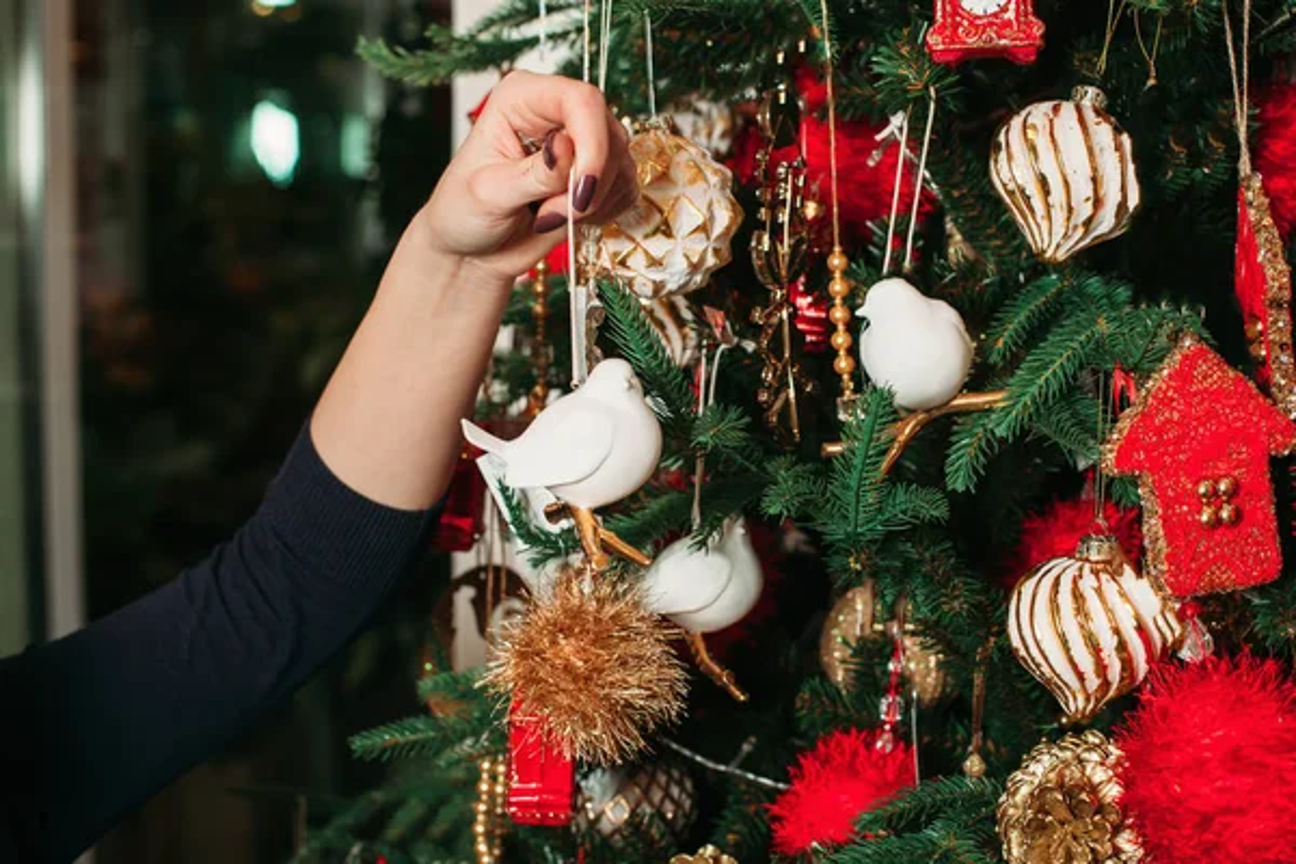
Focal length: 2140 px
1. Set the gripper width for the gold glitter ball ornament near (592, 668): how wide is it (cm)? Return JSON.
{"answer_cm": 8.9}
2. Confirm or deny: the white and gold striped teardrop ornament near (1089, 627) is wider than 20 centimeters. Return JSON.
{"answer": false}
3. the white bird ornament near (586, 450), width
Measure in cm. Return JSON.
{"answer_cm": 6.6}
